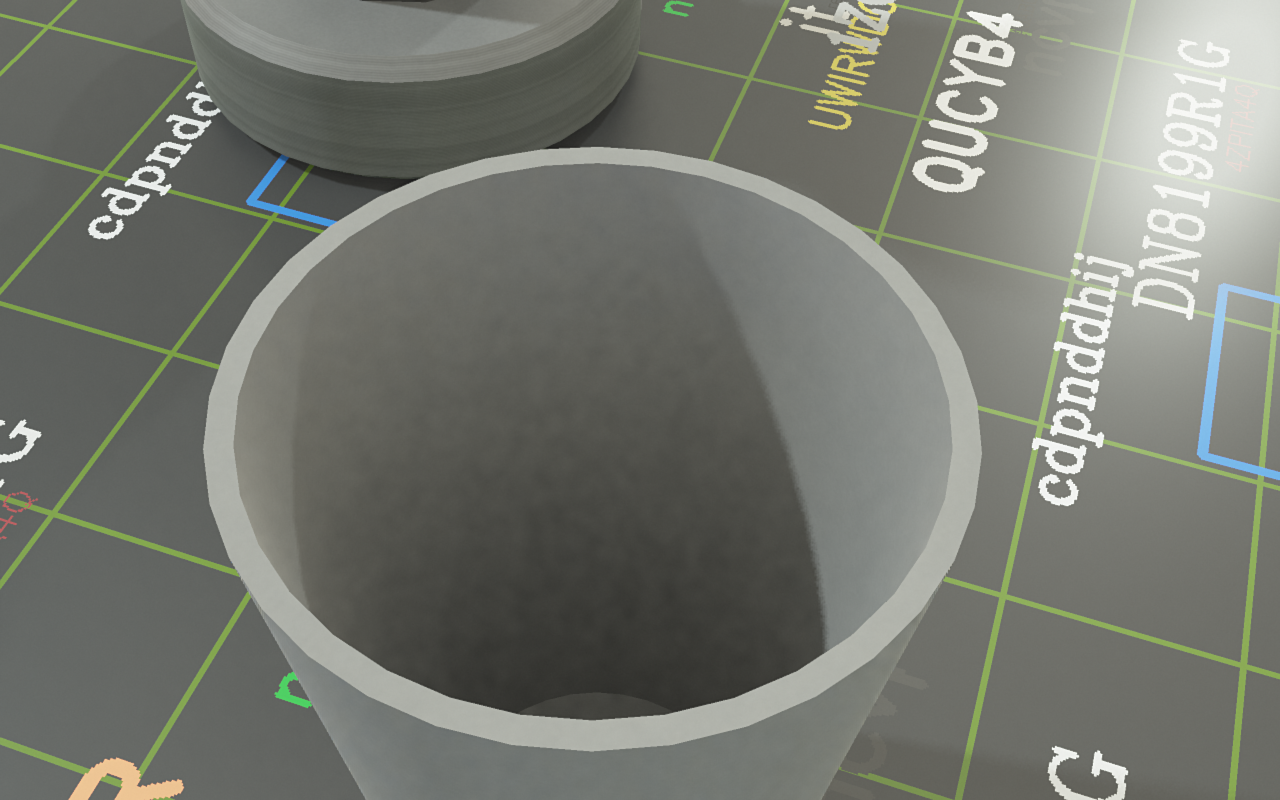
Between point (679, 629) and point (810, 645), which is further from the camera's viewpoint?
point (679, 629)

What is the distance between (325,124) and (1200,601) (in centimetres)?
20.8

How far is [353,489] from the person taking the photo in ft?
0.62

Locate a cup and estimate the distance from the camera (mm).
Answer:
[592,479], 219 mm

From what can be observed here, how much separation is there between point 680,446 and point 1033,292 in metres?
0.14

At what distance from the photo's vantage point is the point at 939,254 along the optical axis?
33.3cm

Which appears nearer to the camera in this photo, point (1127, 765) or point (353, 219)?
point (353, 219)

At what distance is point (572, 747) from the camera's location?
13.0 cm

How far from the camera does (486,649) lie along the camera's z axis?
23.7 centimetres

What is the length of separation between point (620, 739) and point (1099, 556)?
17.5 centimetres

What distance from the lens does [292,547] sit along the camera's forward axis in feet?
0.56

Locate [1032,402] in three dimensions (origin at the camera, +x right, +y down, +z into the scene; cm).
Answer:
(8.1, 0.1, 30.6)

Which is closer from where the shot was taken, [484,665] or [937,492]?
[937,492]

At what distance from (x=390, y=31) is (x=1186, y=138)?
193 mm

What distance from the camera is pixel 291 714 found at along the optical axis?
256 millimetres

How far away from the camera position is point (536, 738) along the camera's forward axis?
5.15 inches

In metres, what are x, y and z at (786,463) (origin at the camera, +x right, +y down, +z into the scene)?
(0.020, 0.009, 0.200)

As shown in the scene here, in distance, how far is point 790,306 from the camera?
18.4cm
